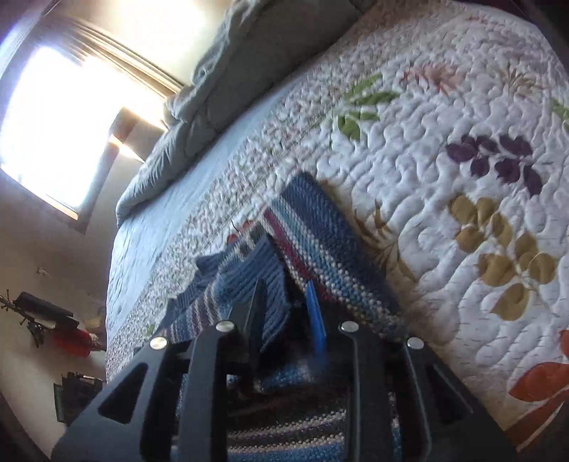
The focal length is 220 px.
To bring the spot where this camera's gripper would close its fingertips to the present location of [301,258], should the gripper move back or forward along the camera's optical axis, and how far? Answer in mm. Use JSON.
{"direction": "forward", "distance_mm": 36}

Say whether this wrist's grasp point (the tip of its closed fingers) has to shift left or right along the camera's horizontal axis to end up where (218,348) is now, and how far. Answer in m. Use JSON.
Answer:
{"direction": "left", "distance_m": 0.024}

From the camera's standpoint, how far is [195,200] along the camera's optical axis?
0.475m

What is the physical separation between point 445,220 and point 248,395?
0.213m

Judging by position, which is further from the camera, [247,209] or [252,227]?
[247,209]

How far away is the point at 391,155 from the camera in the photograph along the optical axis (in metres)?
0.173

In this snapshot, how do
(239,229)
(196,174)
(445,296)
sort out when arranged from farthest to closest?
(196,174), (239,229), (445,296)

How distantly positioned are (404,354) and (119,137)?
1988 millimetres

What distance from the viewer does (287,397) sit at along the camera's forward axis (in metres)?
0.135

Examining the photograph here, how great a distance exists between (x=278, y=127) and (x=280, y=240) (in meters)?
0.217

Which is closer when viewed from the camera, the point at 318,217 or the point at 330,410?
the point at 330,410

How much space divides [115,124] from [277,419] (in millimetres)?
1968

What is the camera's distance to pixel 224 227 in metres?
0.321

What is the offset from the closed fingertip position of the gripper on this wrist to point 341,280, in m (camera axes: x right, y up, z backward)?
(0.033, 0.008, -0.004)

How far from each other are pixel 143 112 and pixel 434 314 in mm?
1823

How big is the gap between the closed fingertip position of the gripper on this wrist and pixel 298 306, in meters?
0.025

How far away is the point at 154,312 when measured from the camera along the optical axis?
0.417 metres

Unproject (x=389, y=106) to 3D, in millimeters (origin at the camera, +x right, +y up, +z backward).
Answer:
(113, 141, -191)

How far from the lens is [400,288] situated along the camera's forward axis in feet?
0.427

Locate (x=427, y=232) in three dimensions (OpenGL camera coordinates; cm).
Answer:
(9.8, 0.1, -13.0)

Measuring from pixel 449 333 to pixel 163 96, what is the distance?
1.730 metres

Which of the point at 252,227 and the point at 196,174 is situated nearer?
the point at 252,227

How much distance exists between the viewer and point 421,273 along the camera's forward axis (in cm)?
12.4

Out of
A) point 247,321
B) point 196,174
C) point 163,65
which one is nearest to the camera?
point 247,321

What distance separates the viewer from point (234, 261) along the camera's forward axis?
0.241m

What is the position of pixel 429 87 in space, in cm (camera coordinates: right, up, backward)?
(15.6, 16.2, -16.1)

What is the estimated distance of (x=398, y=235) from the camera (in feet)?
0.477
